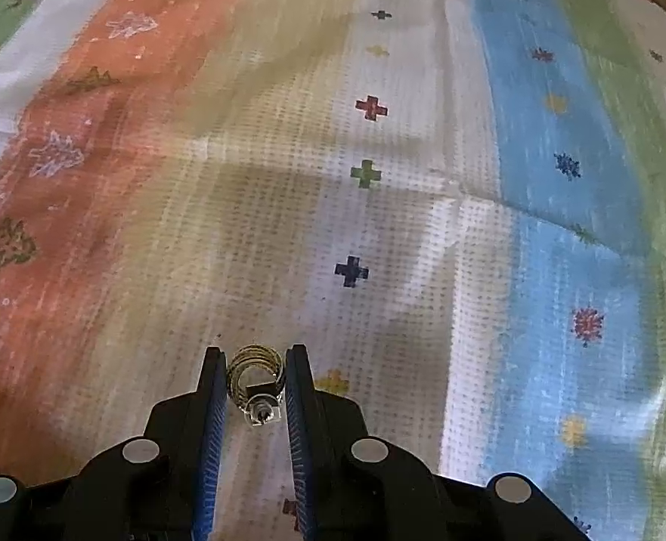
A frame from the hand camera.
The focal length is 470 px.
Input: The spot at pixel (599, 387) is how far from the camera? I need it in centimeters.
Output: around 22 cm
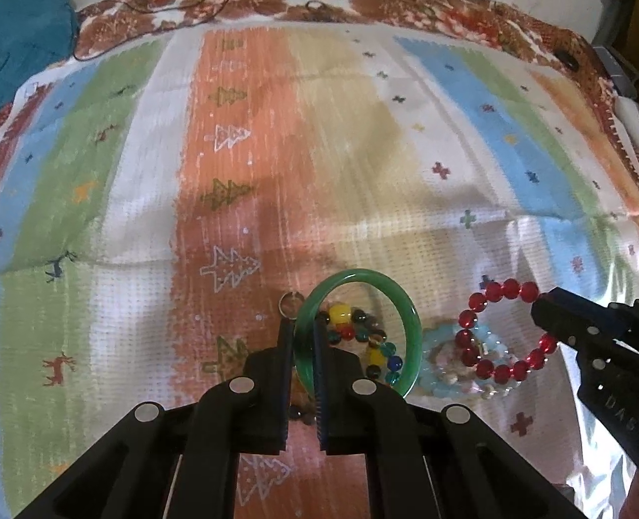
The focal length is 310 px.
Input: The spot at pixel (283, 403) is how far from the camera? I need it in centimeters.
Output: around 7 cm
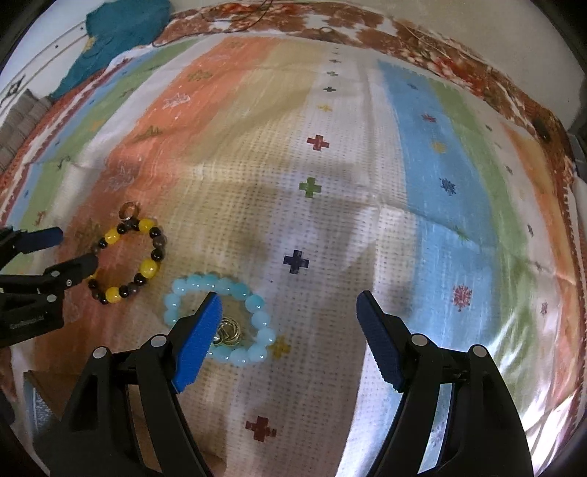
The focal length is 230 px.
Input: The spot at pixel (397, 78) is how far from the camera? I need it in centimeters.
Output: around 29 cm
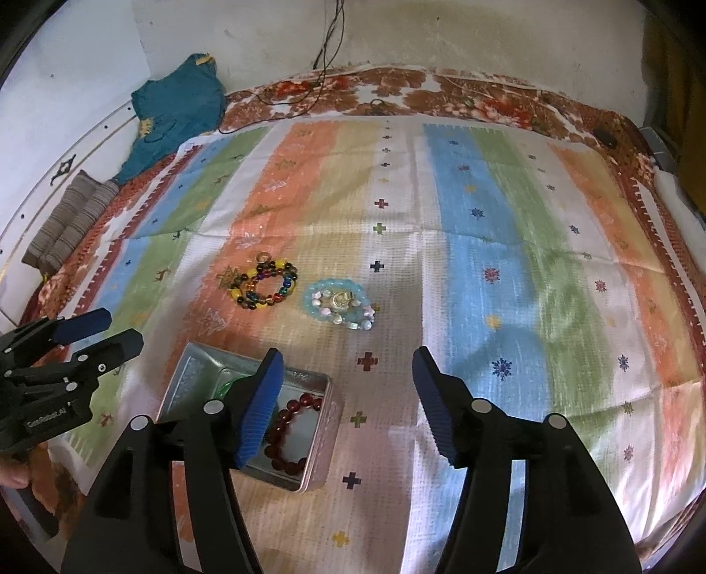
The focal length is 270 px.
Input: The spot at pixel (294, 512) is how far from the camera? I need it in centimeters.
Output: around 17 cm
